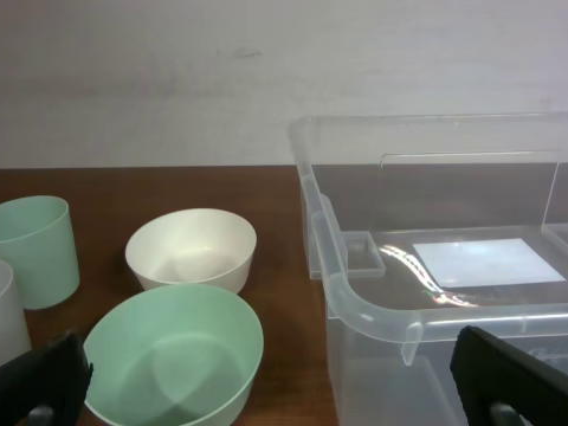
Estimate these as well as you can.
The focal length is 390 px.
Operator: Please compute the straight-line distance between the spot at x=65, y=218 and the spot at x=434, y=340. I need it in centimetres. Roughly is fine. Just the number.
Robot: 31
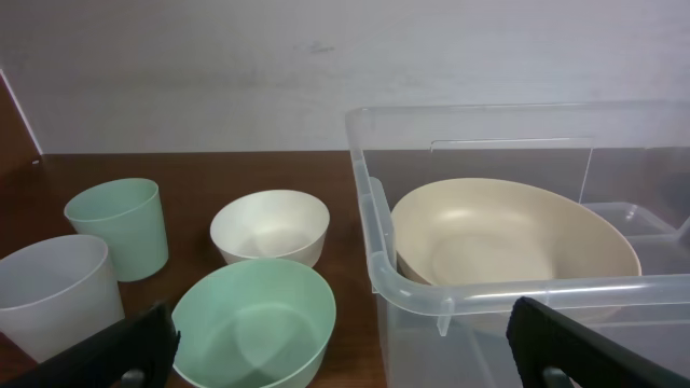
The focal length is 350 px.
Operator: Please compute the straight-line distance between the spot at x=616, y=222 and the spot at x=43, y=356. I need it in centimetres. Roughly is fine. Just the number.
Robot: 57
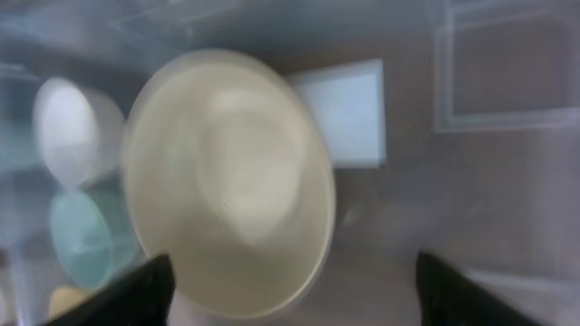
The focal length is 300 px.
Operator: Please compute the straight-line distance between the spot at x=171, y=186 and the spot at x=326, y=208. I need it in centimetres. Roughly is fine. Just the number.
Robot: 16
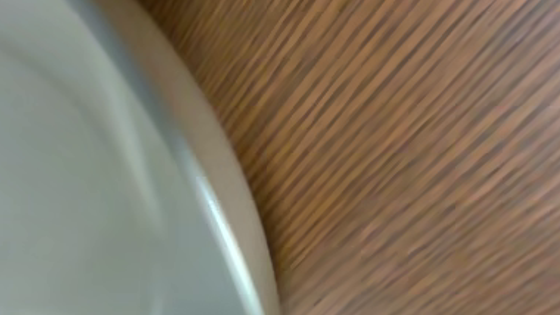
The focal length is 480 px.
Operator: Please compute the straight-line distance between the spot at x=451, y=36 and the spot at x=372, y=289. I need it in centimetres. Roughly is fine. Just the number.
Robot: 6
